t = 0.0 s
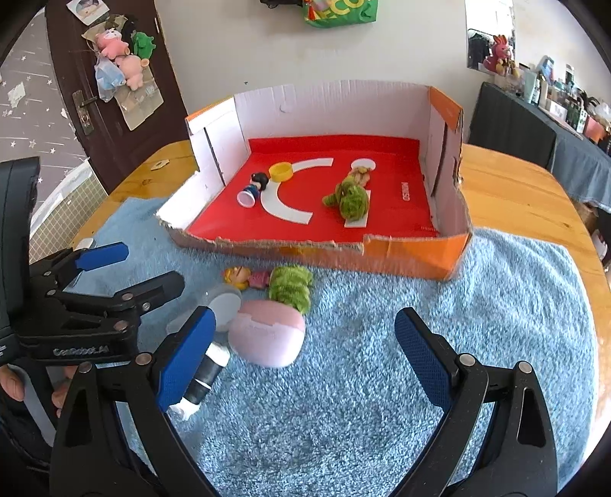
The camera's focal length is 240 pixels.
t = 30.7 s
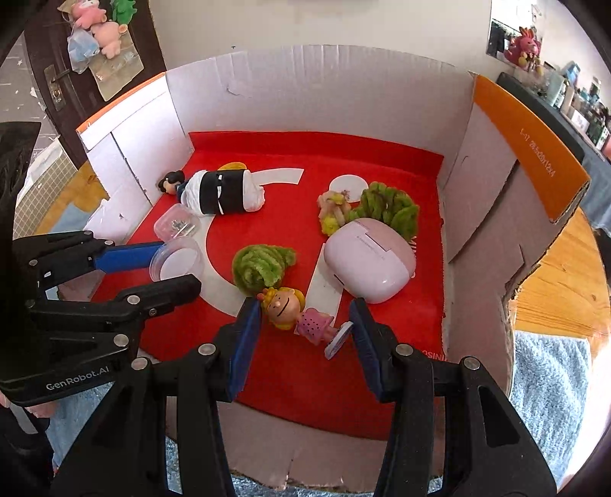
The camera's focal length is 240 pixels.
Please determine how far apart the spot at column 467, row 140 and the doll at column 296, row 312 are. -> 16.9 cm
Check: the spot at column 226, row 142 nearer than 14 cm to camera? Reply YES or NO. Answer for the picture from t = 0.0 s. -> NO
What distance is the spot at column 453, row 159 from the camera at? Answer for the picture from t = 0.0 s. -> 16.5 cm
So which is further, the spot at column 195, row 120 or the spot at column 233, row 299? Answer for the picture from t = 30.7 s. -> the spot at column 195, row 120
